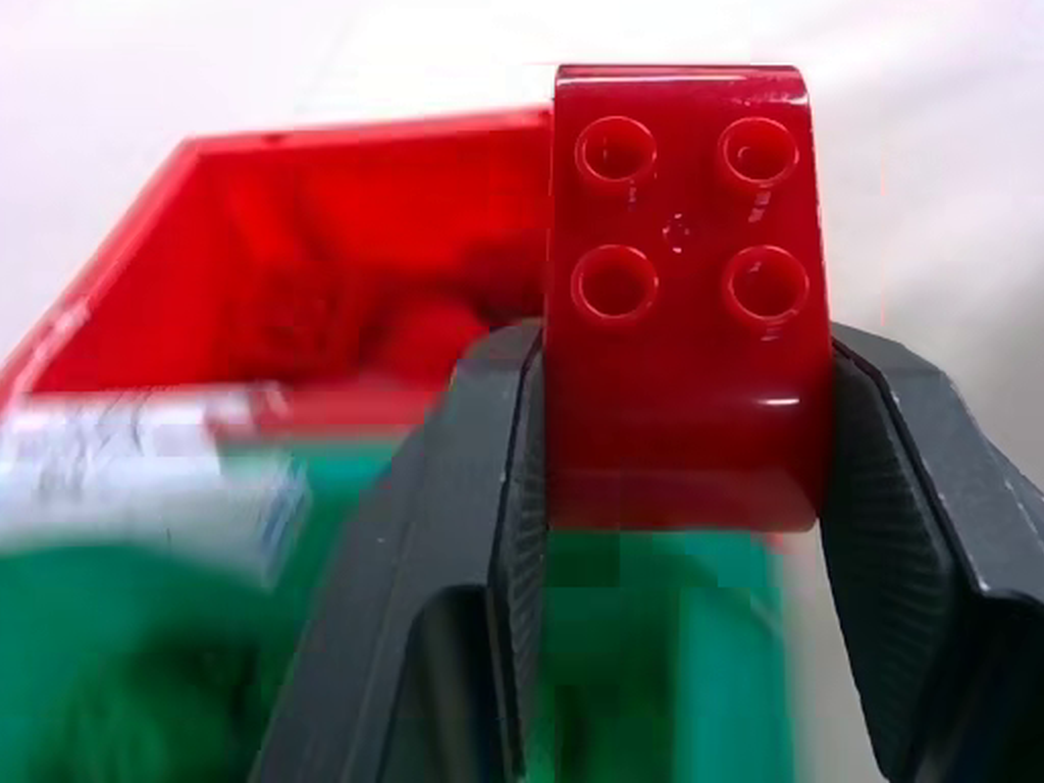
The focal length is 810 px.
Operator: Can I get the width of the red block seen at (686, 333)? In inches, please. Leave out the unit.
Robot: 1.2
